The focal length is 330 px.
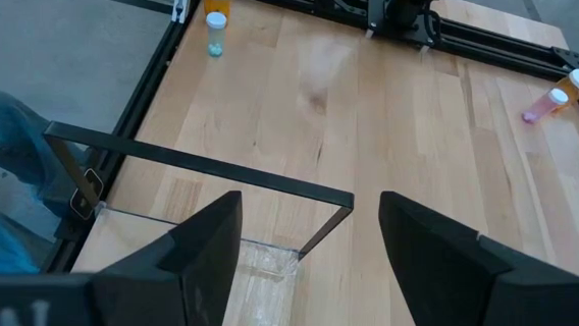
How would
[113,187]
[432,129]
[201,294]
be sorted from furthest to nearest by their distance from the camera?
[432,129] > [113,187] > [201,294]

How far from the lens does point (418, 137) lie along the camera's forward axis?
1.654 ft

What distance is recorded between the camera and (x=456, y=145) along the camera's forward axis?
0.512m

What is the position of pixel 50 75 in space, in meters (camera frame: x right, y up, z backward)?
(-1.002, 0.365, -1.338)

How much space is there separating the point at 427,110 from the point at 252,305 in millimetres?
406

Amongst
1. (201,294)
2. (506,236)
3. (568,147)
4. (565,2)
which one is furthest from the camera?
(565,2)

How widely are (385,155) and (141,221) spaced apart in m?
0.328

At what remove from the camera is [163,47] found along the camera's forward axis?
48.5 cm

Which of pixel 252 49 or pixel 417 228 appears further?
pixel 252 49

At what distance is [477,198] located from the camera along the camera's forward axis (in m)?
0.471

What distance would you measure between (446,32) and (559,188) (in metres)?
0.333

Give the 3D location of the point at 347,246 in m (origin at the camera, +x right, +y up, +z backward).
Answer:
(0.068, -0.098, -0.396)

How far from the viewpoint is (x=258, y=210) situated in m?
0.395

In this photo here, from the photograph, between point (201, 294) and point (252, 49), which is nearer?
point (201, 294)

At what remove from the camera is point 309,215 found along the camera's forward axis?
1.327 ft

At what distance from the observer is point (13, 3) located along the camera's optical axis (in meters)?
1.479

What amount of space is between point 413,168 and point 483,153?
133mm

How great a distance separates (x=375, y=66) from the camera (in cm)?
56.1

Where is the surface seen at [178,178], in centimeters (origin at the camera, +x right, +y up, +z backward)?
(-13.2, -1.9, -39.2)

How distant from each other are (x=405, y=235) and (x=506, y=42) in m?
0.728

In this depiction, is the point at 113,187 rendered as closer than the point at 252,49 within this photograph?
Yes

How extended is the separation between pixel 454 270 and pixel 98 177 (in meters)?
0.362

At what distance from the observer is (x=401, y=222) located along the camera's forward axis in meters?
0.092
